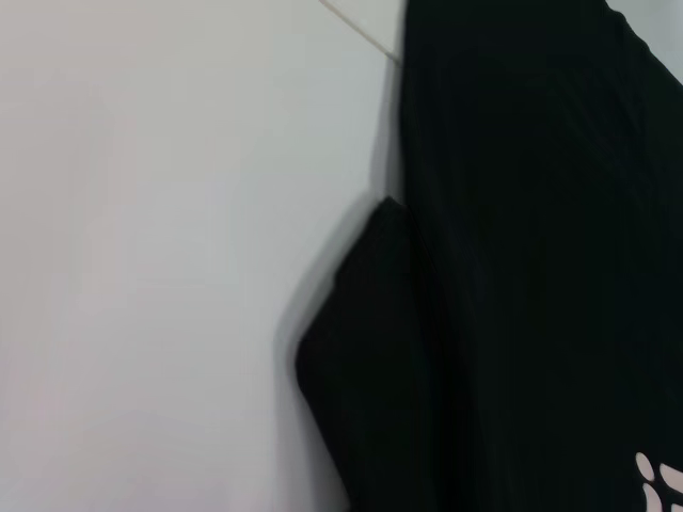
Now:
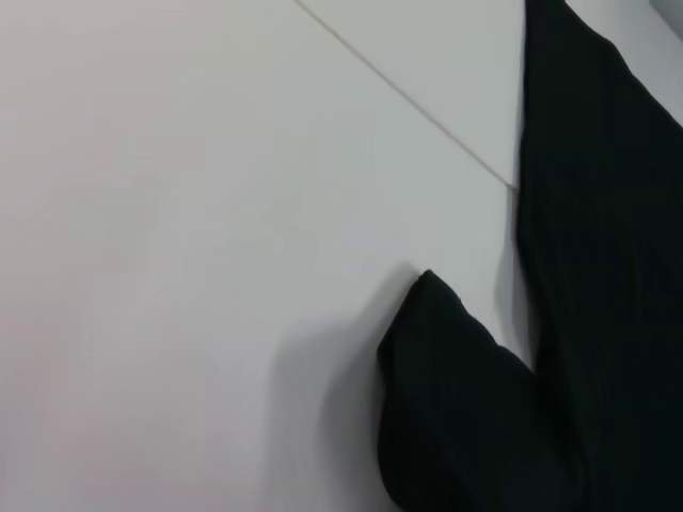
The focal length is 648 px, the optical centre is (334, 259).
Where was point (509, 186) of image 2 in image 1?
[390, 55]
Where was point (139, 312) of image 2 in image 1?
out of view
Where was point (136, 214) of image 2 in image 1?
out of view
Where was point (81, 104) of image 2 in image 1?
out of view
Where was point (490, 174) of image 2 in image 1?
[364, 39]
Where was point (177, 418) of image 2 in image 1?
out of view
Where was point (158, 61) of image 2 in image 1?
out of view
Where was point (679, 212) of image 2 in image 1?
[592, 84]
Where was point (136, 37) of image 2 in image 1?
out of view
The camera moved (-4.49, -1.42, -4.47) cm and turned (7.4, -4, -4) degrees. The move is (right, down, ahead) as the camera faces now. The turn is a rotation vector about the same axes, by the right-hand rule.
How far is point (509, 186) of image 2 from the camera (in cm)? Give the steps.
Same point in image 1: (390, 55)
Lens distortion: small
Corrected for the turn = (390, 55) rotated by (-7.4, 4, 4) degrees = (444, 148)
Shift in x = 444 - 509 = -65 px
Pixels from centre = 444 - 334 = 110 px
Depth = (focal length × move right - pixels from centre × move ahead) / shift = (648 × (-4.49) - 110 × (-4.47)) / (-65) = (-2909.52 - (-491.7)) / (-65) = -2417.82 / (-65) = 37.2 cm
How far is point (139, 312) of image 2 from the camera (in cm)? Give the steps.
Same point in image 1: out of view, so can't triangulate
Depth ≈ 19.2 cm
